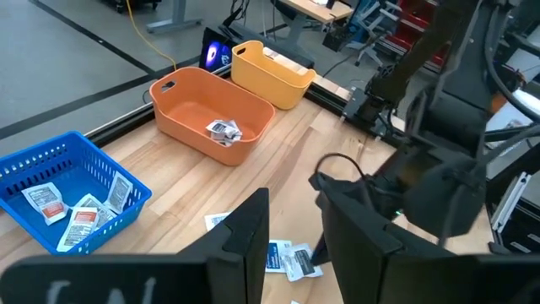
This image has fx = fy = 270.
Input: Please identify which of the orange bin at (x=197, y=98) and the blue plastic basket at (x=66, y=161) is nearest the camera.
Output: The blue plastic basket
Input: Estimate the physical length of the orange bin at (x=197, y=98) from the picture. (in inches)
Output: 8.6 inches
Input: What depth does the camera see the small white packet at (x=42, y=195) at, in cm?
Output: 34.6 centimetres
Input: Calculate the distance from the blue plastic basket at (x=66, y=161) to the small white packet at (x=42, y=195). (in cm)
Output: 5.2 centimetres
